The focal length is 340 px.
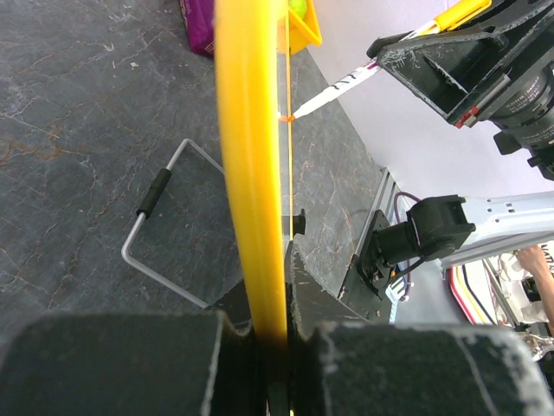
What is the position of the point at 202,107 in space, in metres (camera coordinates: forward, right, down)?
(0.379, -0.090, -0.114)

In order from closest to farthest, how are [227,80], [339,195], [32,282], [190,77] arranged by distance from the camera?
[227,80]
[32,282]
[190,77]
[339,195]

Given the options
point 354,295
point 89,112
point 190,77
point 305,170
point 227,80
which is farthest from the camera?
point 305,170

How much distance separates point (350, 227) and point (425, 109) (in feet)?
1.168

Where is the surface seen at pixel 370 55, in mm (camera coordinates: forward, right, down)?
(260, 68, -118)

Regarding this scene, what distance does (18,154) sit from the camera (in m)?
0.217

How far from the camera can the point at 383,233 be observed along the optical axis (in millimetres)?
575

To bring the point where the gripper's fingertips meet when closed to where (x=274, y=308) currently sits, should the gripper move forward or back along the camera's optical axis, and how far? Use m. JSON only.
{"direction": "back", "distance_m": 0.079}

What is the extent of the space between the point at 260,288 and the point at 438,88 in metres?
0.264

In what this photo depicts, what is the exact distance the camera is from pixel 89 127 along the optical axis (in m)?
0.263

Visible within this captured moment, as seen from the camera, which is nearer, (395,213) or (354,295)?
(354,295)

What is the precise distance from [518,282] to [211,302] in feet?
4.786

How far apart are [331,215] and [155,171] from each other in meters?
0.295

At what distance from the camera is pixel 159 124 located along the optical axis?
0.320 metres

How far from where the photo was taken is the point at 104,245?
0.779 feet

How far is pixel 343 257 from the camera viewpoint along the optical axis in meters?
0.500

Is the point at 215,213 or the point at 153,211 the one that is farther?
the point at 215,213

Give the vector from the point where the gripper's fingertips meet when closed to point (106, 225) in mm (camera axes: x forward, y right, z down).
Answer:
(95, -125, -7)

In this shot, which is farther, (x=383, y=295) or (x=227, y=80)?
(x=383, y=295)

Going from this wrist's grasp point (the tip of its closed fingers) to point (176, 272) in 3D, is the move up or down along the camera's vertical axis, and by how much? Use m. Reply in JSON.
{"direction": "down", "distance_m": 0.032}

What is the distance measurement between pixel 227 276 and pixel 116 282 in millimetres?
103

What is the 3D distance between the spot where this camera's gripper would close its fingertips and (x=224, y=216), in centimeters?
20.0

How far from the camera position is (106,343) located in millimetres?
32

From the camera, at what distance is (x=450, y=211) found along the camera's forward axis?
0.504m

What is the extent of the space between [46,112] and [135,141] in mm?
67

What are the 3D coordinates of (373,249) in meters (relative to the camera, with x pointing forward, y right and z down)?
(0.565, 0.152, 0.067)

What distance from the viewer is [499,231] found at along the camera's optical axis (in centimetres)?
49.7
